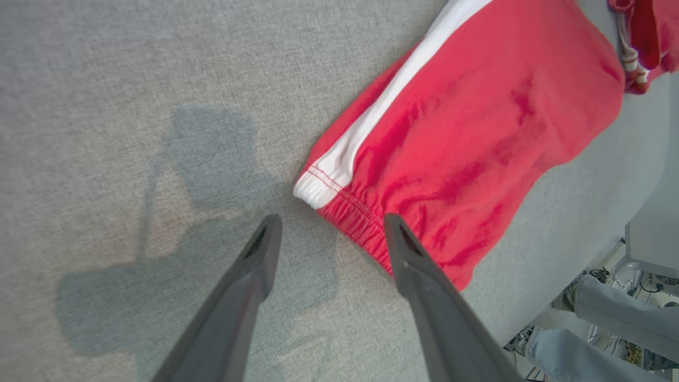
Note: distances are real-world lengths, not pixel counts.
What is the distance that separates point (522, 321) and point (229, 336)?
1.156 ft

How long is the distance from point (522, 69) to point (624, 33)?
8.86 inches

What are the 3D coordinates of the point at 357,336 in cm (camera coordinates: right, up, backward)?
(1.3, -10.5, -18.1)

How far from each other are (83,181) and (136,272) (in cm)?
4.9

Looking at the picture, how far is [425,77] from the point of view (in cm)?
17.4

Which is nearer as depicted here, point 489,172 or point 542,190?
point 489,172

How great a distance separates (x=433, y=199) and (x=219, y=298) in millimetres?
146

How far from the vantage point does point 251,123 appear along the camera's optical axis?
144 millimetres

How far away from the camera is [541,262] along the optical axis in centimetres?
28.4

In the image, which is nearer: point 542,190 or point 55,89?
point 55,89

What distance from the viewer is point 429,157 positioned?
176 millimetres

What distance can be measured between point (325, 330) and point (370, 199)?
9.1cm

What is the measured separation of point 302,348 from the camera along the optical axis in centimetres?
16.5

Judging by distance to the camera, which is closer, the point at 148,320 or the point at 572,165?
the point at 148,320

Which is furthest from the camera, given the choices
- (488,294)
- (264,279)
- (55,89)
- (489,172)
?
(488,294)

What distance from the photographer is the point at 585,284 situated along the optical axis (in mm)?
847

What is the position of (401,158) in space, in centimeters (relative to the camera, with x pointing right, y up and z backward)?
(4.0, 1.7, -16.5)

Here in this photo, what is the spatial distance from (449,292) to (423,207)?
0.109m

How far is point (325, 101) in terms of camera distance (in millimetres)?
160

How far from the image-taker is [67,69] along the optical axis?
0.112 metres

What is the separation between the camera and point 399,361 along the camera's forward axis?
20.5 centimetres

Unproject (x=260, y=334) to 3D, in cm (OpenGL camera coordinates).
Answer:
(-4.6, -8.7, -15.2)

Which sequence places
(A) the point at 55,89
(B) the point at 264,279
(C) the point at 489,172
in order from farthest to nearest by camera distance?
(C) the point at 489,172 → (A) the point at 55,89 → (B) the point at 264,279
